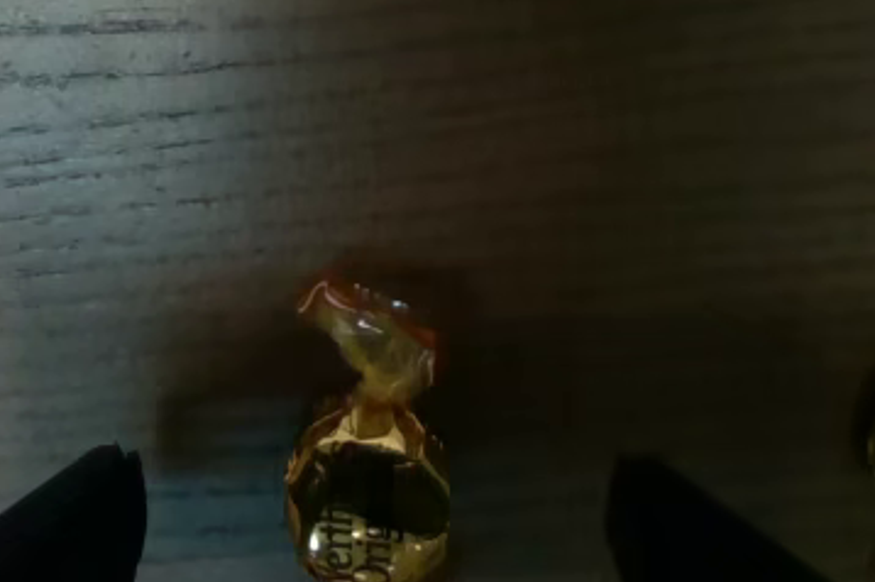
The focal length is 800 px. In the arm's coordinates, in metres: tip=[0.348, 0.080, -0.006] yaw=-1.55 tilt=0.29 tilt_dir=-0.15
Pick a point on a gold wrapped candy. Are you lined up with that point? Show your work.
Gold wrapped candy: at (370, 480)
Going straight down, the gripper lands at: (389, 453)
Error right in the picture ≈ -0.002 m
Error up in the picture ≈ 0.002 m
Picture right, in the arm's axes = (cos(yaw), sin(yaw)) = (cos(-1.55), sin(-1.55)) = (0.021, -1.000)
Picture up, in the arm's axes = (-sin(yaw), cos(yaw)) = (1.000, 0.021)
Move = error right × picture right + error up × picture up = -0.002 × (0.021, -1.000) + 0.002 × (1.000, 0.021) = (0.002, 0.002) m
New position = tip + move = (0.348, 0.080) + (0.002, 0.002) = (0.350, 0.082) m
Length of the move = √(0.002² + 0.002²) = 0.003 m
Lined up (within 0.02 m)? 0.003 < 0.02, so yes
